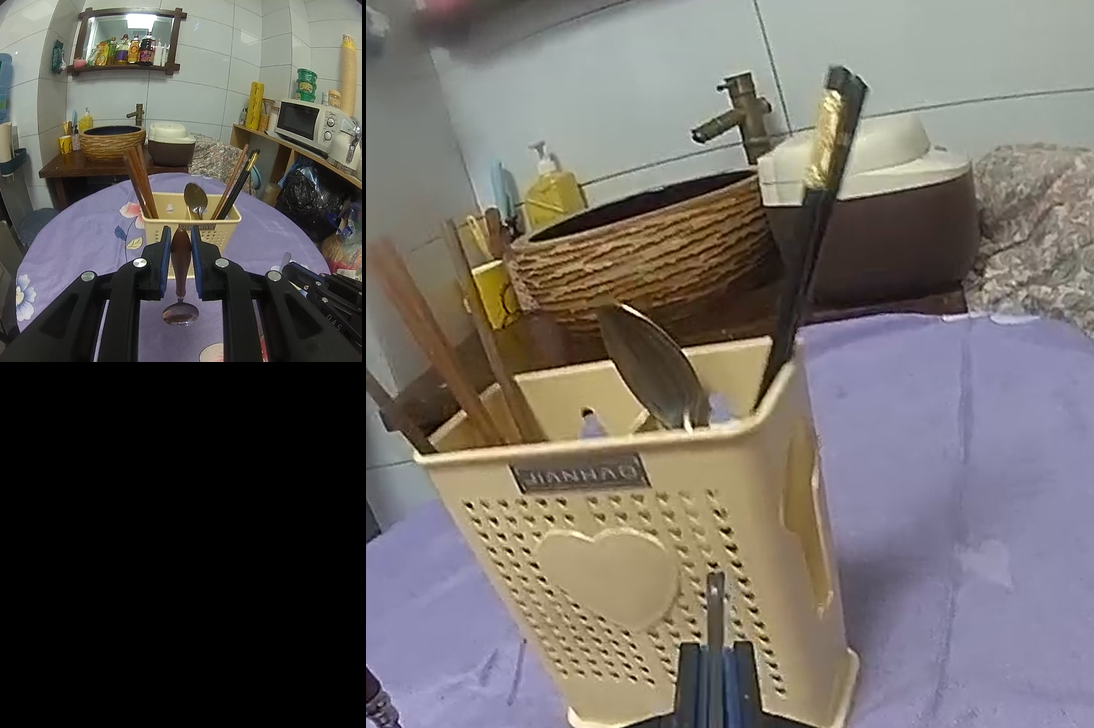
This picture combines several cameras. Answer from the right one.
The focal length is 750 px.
Query: Is pixel (854, 287) or the caddy near (640, 566) the nearer one?
Result: the caddy near (640, 566)
Query: Could you estimate how far pixel (810, 663) is from the camera?
Result: roughly 26.0 centimeters
Query: How far does the camera sit from pixel (549, 725)?
Result: roughly 31.9 centimeters
Query: Does pixel (433, 540) sit beyond the 30 centimeters mark from the camera? Yes or no?
Result: yes
Query: How far is pixel (965, 82) from the caddy near (640, 566)?
Result: roughly 111.0 centimeters
Query: Quick one: depth of pixel (1050, 364)?
Result: roughly 51.8 centimeters
Query: Say the depth of pixel (965, 82).
Result: roughly 112.4 centimeters
Query: What's the spatial distance between pixel (549, 725) and pixel (433, 540)?
Result: roughly 25.4 centimeters
